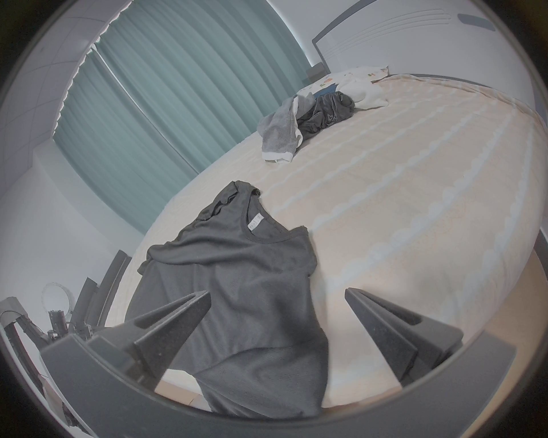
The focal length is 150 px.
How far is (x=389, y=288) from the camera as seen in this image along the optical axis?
97 mm

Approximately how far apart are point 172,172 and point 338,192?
6.536 feet

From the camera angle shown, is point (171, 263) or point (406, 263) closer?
point (406, 263)

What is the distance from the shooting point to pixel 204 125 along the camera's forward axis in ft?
4.323

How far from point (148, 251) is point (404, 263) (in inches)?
27.48

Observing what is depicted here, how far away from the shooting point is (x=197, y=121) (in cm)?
127.7

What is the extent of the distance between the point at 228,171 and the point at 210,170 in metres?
0.461

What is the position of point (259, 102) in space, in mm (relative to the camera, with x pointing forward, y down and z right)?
(1262, -1191, -144)

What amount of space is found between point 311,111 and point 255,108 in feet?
4.137

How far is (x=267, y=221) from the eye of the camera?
0.242 meters

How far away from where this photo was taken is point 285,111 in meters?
0.332

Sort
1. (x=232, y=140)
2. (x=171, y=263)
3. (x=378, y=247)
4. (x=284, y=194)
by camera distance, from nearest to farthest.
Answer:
(x=378, y=247)
(x=284, y=194)
(x=171, y=263)
(x=232, y=140)

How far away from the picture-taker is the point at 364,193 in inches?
6.84

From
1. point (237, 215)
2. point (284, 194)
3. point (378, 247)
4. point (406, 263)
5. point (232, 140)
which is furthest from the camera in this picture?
point (232, 140)

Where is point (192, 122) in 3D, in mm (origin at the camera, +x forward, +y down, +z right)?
(1273, -1023, -851)

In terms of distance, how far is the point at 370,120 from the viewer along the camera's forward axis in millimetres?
288

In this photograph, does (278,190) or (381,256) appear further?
(278,190)

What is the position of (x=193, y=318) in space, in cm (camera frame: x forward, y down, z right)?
(6.7, 5.6, -4.5)

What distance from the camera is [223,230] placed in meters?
0.297

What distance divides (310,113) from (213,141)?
4.656 ft

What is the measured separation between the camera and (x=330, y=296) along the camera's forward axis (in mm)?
121

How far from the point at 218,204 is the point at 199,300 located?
1.104ft

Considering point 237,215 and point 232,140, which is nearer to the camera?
point 237,215
